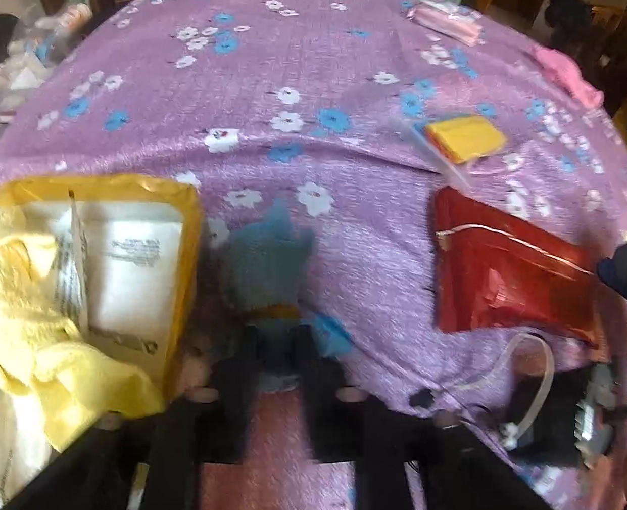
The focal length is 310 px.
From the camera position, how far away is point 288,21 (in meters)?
0.27

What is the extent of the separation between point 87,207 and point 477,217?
0.705 ft

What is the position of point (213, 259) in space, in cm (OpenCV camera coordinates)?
(-5.1, 0.2, 15.5)

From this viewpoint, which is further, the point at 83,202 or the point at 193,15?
the point at 193,15

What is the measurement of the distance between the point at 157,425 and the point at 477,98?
33.6cm

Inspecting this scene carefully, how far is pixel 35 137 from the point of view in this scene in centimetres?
16.8

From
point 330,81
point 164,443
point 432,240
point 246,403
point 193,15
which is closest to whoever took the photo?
point 164,443

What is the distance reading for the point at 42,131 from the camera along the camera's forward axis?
17.2cm

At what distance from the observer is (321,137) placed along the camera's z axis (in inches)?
6.76

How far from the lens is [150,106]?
0.647 ft

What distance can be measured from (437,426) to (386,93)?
23.7cm

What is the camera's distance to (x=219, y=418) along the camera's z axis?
7.1 cm

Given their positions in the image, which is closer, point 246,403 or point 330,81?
point 246,403

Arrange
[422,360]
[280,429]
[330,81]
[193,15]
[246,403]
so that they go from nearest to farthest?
[246,403] → [280,429] → [422,360] → [330,81] → [193,15]

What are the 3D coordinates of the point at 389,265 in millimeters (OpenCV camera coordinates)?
(42, 5, 167)

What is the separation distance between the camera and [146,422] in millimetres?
68

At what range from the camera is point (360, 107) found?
8.42 inches

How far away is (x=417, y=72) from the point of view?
25.1 cm

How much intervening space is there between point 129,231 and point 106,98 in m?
0.15

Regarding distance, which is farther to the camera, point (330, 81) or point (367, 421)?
point (330, 81)

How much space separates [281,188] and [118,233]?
0.314ft

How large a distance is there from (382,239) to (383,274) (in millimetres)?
21

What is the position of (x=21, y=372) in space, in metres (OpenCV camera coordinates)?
(-0.109, 0.046, 0.073)
